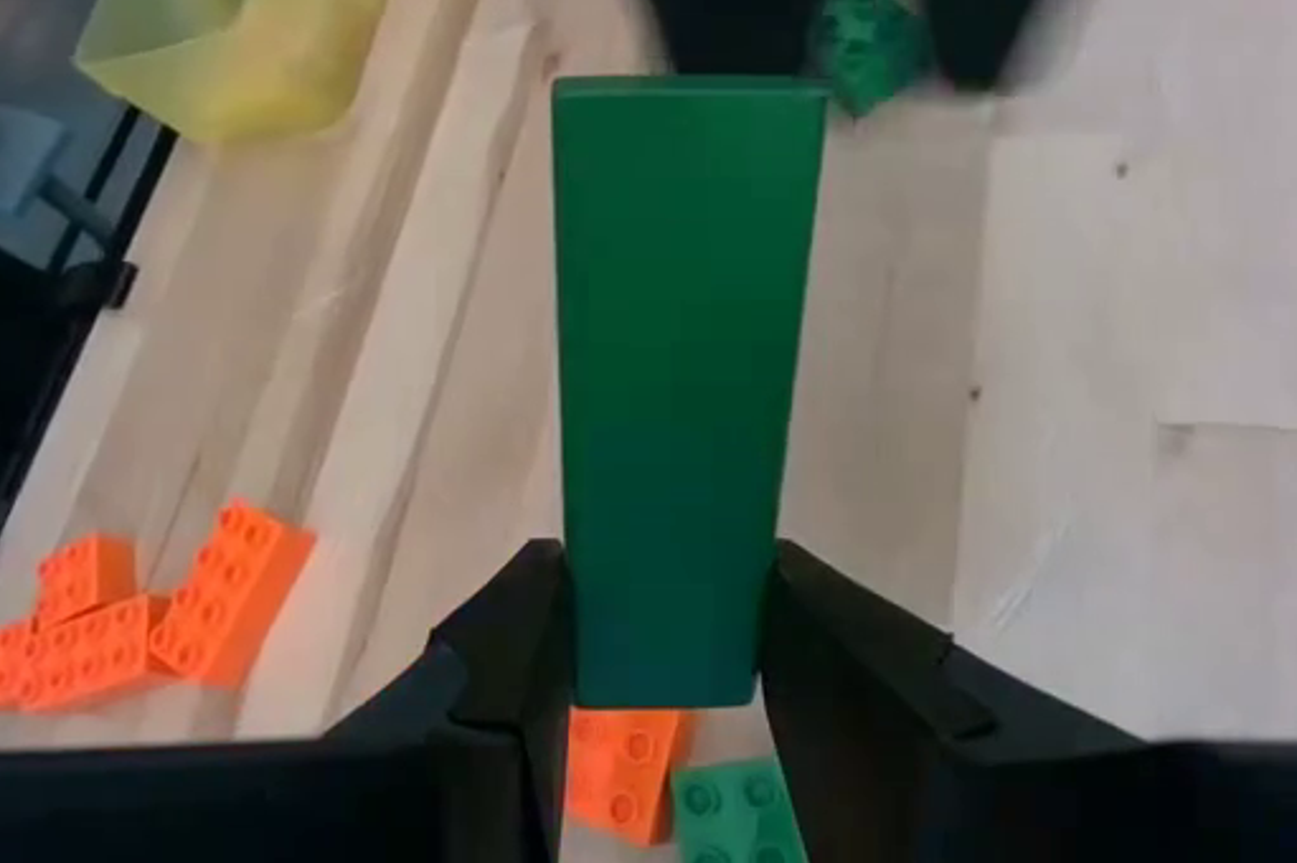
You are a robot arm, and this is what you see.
Operator: Relative to the orange block near (x=209, y=635), how far left/right, up/down and forward/back is the green block near (x=686, y=153), using the camera's directions? In inches, please. Round it.
Robot: 6 right, 4 up, 9 back
Operator: Is the orange block near (x=209, y=635) narrower than a width of 0.78 in?
Robot: nope
Operator: Check this for me: is the green block near (x=686, y=153) narrower than 2 in?
Robot: yep
